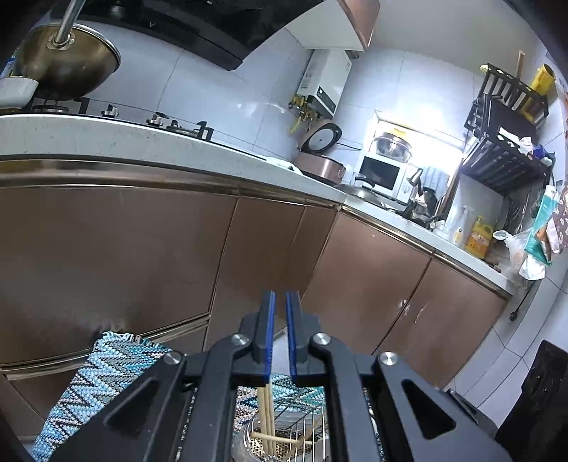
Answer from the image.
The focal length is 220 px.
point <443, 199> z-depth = 105.8 centimeters
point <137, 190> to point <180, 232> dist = 11.5 centimeters
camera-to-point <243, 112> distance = 96.1 centimeters
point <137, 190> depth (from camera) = 25.0 centimeters
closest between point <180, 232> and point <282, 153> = point <180, 232>
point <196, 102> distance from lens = 74.2 centimeters
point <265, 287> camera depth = 69.4 centimeters
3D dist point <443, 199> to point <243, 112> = 126.3 centimeters
